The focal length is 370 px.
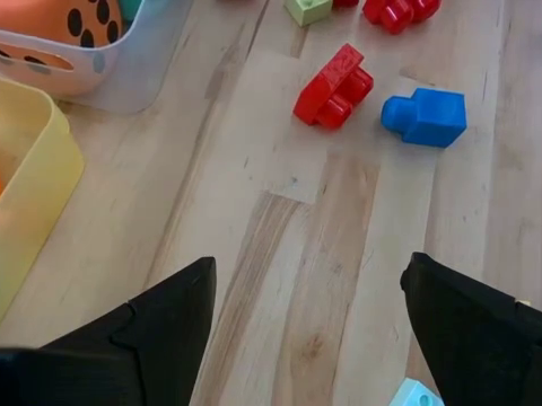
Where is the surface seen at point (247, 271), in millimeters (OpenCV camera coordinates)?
(-16, 48, 258)

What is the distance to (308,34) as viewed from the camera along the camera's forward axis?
33.1 centimetres

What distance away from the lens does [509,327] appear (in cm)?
6.3

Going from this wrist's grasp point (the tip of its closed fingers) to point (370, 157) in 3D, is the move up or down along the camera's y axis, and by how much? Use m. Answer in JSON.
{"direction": "up", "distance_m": 0.057}

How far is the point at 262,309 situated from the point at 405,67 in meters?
0.24

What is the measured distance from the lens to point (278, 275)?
0.846 feet

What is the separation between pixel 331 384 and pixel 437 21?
0.33m

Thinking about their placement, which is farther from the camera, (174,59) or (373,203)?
(174,59)

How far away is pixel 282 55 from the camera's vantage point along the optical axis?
32.2 cm

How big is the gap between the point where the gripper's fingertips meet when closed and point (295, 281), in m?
0.15

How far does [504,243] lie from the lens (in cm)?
27.5

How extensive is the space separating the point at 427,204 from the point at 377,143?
0.06m

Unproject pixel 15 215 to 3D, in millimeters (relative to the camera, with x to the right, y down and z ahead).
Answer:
(-151, 8, 215)

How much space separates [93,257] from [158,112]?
0.12 meters

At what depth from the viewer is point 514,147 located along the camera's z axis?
0.995 feet

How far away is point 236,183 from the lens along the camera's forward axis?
11.00 inches

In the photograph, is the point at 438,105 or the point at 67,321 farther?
the point at 438,105

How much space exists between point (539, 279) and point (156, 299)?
296 mm

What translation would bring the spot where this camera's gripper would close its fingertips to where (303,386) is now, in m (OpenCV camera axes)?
(0.009, 0.099, 0.126)

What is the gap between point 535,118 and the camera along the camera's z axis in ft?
1.03

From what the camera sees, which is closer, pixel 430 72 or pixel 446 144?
pixel 446 144

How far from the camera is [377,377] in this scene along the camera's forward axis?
0.784 feet

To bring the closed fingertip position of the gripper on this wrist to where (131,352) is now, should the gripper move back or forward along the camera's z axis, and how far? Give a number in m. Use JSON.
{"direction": "back", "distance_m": 0.051}

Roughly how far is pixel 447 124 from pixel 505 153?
7.3 centimetres

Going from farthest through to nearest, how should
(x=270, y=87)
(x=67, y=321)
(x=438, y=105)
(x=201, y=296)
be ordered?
(x=270, y=87) > (x=438, y=105) > (x=67, y=321) > (x=201, y=296)

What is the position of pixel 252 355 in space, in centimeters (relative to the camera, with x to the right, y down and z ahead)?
(-1.2, 10.1, 24.0)

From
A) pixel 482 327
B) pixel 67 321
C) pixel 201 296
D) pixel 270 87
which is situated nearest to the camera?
pixel 482 327
